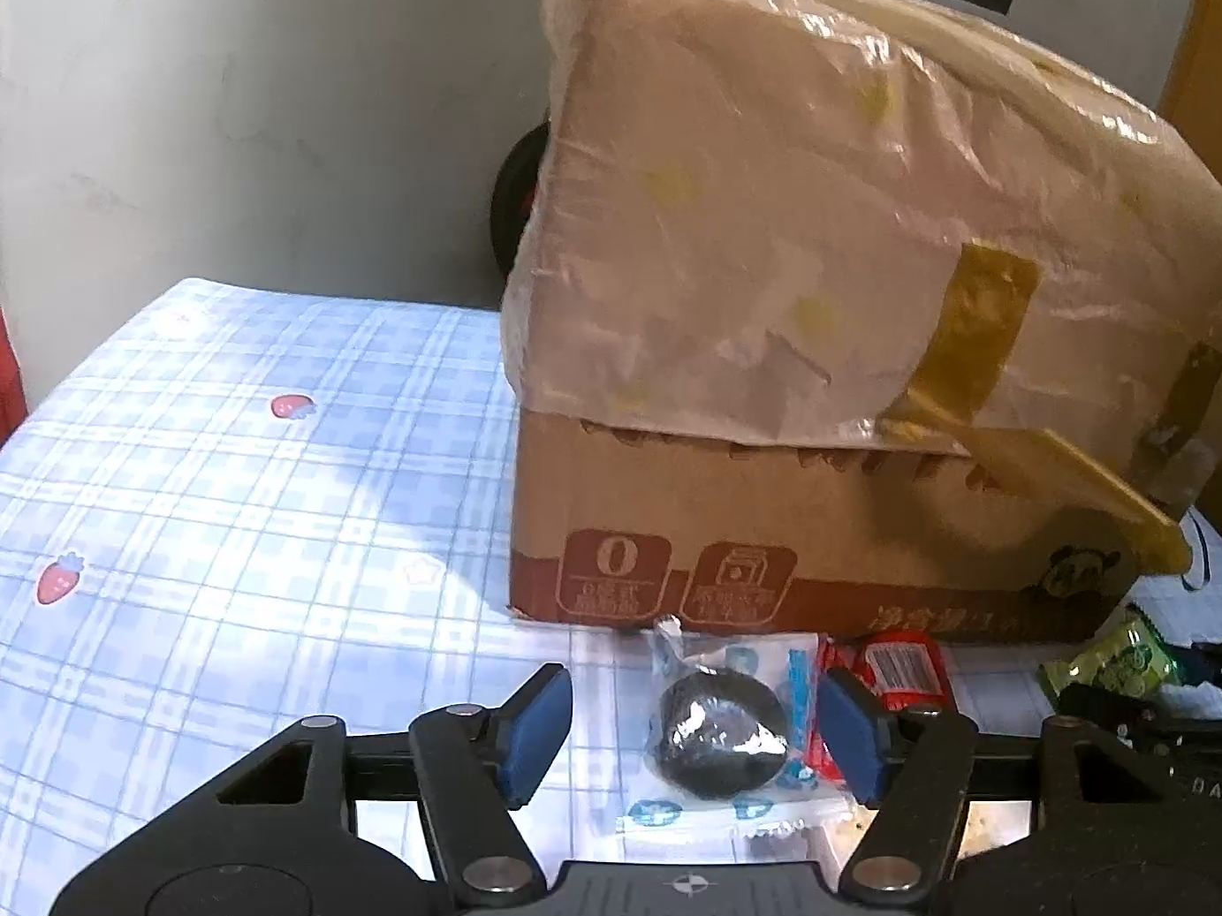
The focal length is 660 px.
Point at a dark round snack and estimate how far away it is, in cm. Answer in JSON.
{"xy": [718, 745], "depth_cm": 20.5}
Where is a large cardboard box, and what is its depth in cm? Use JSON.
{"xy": [630, 529], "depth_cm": 21.4}
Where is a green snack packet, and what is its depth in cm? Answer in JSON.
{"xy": [1131, 661], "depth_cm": 26.8}
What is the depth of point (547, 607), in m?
0.236
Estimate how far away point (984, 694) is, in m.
0.266
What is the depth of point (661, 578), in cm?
23.1
